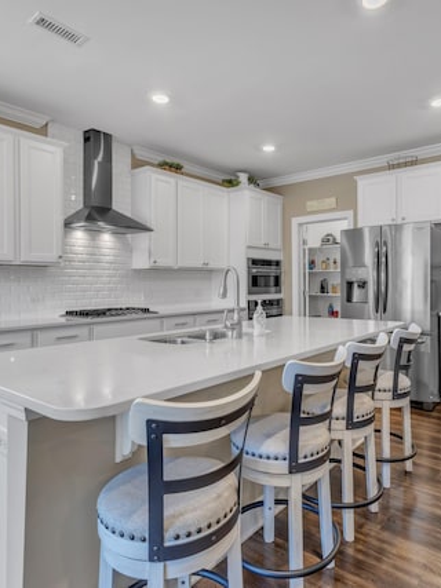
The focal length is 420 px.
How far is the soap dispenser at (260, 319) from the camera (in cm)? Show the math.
Opposite edges: (257, 300), (261, 335)
True size: about 22.0 cm
Apparent size = sqrt((261 - 257)^2 + (335 - 300)^2) = 35 px
Depth = focal length * true size / apparent size = 420 * 22.0 / 35 = 264.0 cm
